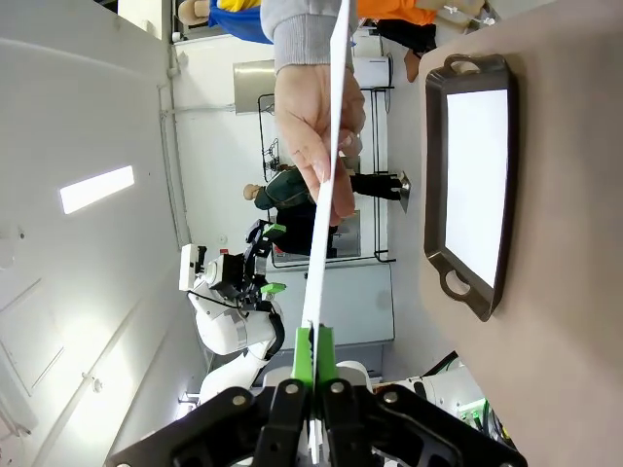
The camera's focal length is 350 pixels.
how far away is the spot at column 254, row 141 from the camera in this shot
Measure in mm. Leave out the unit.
4151
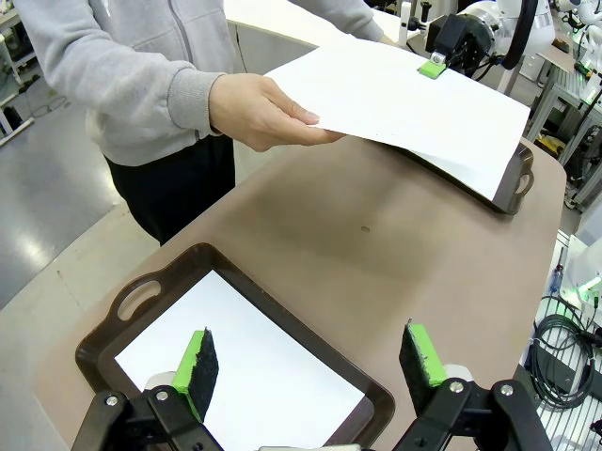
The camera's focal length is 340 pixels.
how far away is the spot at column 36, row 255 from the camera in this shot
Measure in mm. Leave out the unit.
1508
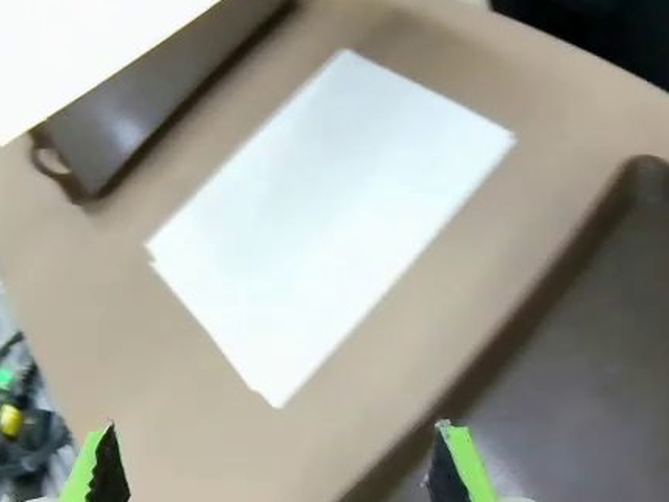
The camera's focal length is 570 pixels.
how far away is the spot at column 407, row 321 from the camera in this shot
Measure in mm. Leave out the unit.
424
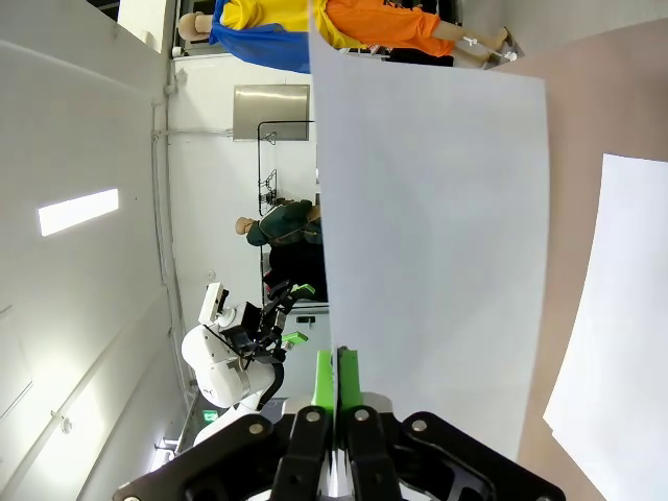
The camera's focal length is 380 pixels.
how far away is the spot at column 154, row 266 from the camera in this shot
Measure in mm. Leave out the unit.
3887
